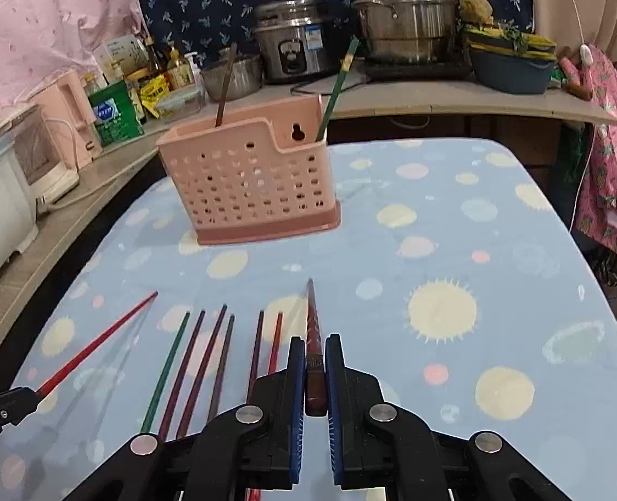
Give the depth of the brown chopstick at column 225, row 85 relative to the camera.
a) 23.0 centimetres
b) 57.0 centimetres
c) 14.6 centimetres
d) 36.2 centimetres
d) 36.2 centimetres
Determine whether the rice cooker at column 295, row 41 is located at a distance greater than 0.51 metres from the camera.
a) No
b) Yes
b) Yes
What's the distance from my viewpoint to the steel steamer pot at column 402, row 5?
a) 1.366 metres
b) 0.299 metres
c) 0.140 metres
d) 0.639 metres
d) 0.639 metres
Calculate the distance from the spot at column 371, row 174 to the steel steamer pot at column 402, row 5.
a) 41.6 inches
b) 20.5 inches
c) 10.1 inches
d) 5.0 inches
b) 20.5 inches
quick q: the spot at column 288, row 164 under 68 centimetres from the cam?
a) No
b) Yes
b) Yes
